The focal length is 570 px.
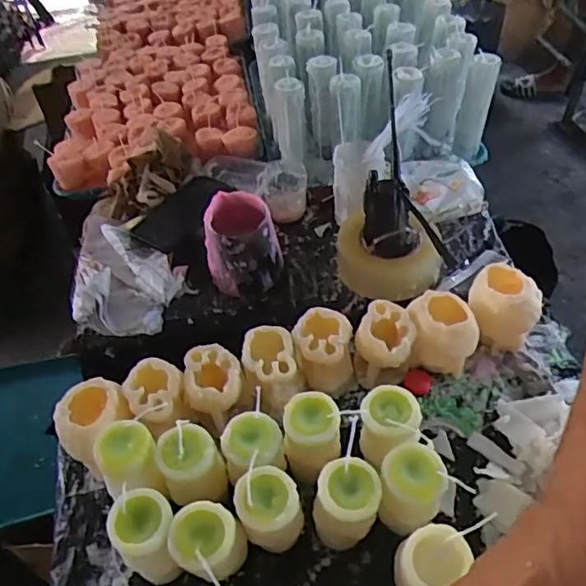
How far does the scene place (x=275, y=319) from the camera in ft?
2.461

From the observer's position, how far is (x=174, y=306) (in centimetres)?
75.7

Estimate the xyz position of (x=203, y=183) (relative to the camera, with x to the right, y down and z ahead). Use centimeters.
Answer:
(-14.2, -17.3, 89.8)

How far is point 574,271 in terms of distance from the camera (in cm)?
185.2

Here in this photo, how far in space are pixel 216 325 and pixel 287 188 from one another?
0.845 ft

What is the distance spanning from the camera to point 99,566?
0.538 m

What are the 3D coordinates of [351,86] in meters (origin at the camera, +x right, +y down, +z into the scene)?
(0.083, -0.292, 0.801)

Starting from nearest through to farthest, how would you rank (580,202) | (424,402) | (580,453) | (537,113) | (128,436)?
(580,453)
(128,436)
(424,402)
(580,202)
(537,113)

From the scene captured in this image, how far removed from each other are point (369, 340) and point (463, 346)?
4.02 inches

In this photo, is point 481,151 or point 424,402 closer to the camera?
point 424,402

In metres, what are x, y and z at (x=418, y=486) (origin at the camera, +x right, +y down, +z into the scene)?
(0.102, 0.157, 0.462)

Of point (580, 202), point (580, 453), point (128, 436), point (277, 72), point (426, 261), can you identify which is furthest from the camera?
point (580, 202)

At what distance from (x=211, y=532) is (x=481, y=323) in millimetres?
369

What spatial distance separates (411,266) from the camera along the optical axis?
72.9cm

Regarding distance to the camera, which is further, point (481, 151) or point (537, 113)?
point (537, 113)

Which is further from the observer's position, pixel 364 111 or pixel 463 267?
pixel 364 111

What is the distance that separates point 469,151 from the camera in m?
0.897

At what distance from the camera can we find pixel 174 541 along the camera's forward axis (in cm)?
44.4

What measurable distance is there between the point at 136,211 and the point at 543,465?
2.144ft

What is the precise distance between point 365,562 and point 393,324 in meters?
0.236

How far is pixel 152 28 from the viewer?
4.603 feet

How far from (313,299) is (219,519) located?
361 mm

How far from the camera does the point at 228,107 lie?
40.17 inches
